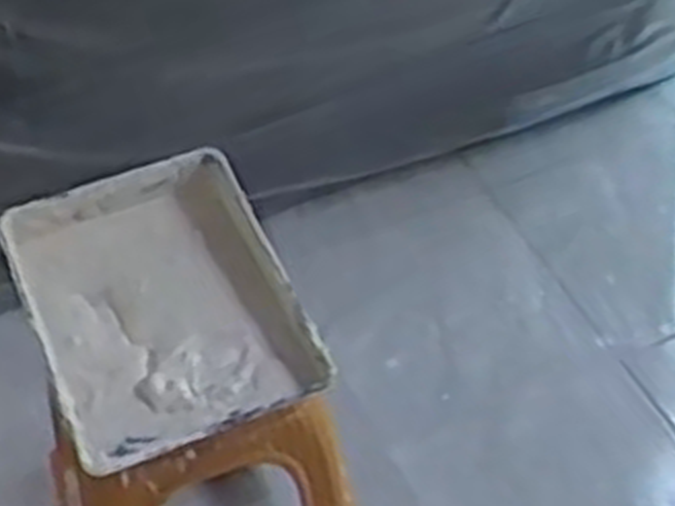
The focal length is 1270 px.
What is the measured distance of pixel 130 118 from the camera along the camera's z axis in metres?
1.864

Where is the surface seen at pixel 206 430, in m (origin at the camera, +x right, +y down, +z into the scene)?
(-0.132, 0.180, 1.277)

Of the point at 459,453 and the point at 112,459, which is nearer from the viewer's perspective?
the point at 112,459

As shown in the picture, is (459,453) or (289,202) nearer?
(459,453)

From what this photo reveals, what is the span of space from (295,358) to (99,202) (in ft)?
1.087

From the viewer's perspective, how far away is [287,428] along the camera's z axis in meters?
1.412

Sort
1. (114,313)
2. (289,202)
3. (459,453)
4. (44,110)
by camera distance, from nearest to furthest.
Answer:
(114,313) < (44,110) < (459,453) < (289,202)

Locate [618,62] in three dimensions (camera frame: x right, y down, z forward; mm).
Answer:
(522, -354, 2393)

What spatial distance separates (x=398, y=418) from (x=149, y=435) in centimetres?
60.0

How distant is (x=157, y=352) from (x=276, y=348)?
5.13 inches

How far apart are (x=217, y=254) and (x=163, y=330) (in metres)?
0.119

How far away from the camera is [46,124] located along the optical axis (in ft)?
5.412

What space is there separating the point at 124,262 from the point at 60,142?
1.078 feet

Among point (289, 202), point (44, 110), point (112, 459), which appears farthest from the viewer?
point (289, 202)

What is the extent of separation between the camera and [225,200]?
1445mm

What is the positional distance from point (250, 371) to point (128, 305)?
170 mm

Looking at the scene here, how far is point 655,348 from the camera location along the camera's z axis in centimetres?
206.7

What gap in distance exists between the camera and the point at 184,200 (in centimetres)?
146.7

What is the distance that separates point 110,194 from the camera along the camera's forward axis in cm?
150.2

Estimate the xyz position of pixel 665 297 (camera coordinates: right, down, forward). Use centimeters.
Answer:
(53.4, 7.2, 209.9)

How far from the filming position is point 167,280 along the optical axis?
1.425m

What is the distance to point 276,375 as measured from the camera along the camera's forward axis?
1.333 m
